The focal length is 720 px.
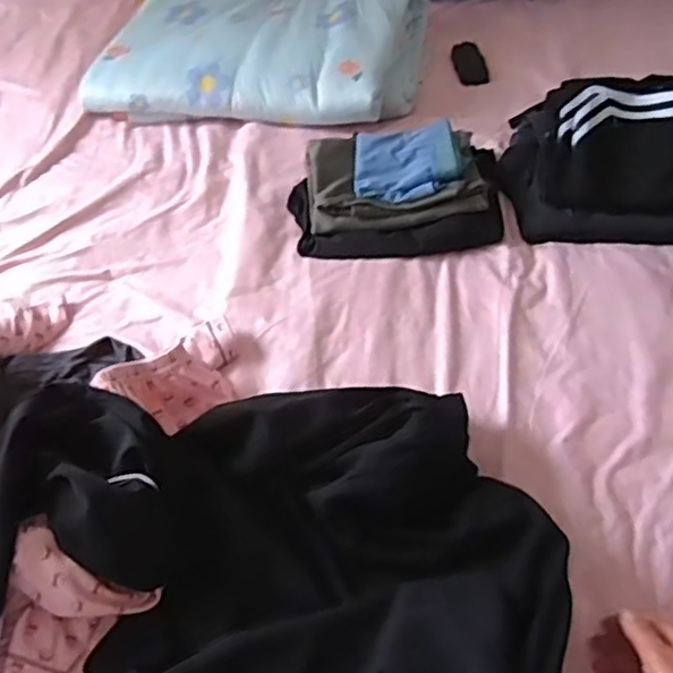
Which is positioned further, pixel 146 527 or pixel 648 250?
pixel 648 250

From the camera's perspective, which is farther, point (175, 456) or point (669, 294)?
point (669, 294)

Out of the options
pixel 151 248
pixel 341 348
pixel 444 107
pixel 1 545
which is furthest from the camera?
pixel 444 107

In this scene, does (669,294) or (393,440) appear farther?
(669,294)

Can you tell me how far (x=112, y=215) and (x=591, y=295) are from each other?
2.193 ft

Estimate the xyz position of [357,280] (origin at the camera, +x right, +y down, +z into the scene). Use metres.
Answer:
(0.028, -0.069, 0.931)

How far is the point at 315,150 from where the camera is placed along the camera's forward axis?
3.419 feet

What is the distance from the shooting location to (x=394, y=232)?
0.961 meters

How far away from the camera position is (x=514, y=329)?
0.859 metres

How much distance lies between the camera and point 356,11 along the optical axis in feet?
3.982

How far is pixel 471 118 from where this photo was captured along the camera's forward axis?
3.912 feet

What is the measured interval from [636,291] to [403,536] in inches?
18.00

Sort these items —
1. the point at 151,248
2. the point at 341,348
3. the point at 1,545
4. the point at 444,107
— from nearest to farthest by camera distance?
1. the point at 1,545
2. the point at 341,348
3. the point at 151,248
4. the point at 444,107

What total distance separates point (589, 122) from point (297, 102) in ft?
1.470

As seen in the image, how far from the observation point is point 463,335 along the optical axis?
2.829 feet

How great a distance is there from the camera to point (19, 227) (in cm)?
106.3

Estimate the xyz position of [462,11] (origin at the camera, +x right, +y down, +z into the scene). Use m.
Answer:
(0.240, -0.602, 1.405)

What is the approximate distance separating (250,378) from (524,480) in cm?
32.7

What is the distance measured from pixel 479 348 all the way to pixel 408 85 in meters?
0.562

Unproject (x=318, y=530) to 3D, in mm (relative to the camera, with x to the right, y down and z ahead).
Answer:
(-16, 183, 658)

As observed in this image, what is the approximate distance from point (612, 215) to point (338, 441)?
1.682 feet

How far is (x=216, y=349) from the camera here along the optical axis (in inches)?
33.17

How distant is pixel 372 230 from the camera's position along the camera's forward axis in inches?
37.99
